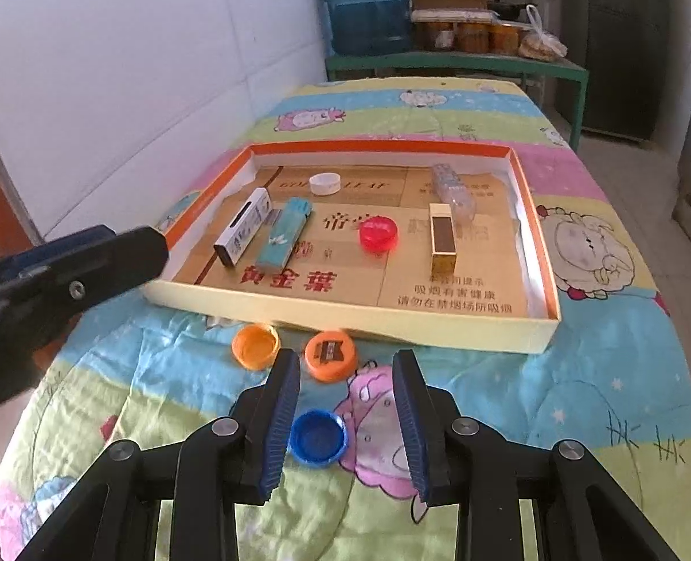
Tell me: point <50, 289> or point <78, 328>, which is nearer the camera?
Point <50, 289>
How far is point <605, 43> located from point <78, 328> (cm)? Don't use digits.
Two hundred twenty-eight centimetres
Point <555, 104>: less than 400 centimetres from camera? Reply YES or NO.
YES
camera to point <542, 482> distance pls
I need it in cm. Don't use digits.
Six centimetres
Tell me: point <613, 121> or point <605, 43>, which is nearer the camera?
Point <605, 43>
